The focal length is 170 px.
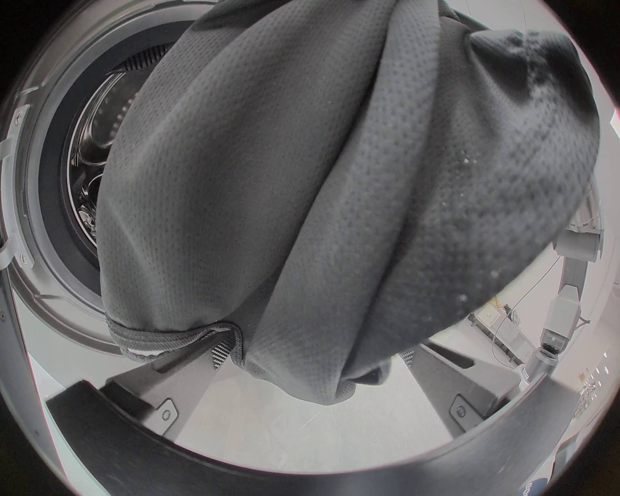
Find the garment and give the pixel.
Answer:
(290, 193)

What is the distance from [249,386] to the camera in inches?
14.34
